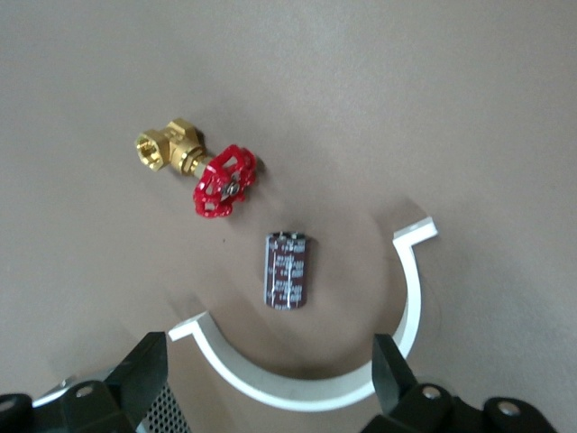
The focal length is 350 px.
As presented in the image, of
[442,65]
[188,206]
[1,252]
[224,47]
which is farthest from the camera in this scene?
[1,252]

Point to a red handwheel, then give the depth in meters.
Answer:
(232, 188), 0.220 meters

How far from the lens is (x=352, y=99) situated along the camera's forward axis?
0.224 metres

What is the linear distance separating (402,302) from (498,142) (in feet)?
0.382

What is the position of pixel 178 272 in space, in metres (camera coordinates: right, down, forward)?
(-0.088, 0.041, 0.273)

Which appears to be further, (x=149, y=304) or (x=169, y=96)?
(x=149, y=304)

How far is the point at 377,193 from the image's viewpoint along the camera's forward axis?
228 millimetres

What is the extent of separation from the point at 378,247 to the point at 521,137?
4.20 inches

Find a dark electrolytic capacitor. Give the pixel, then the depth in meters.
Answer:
(289, 269), 0.221 meters

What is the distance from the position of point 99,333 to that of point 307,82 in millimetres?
268

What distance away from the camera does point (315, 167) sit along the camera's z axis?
0.773 ft

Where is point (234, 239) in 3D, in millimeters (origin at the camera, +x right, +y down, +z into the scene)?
(-42, 14, 258)

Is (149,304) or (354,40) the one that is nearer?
(354,40)

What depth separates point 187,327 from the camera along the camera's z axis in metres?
0.250

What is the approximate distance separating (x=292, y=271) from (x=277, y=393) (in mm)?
93

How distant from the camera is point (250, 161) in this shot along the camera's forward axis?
225 millimetres

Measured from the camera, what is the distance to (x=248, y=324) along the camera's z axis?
0.265 meters

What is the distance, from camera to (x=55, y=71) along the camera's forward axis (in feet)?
0.892

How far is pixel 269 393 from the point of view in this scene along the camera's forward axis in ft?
0.797
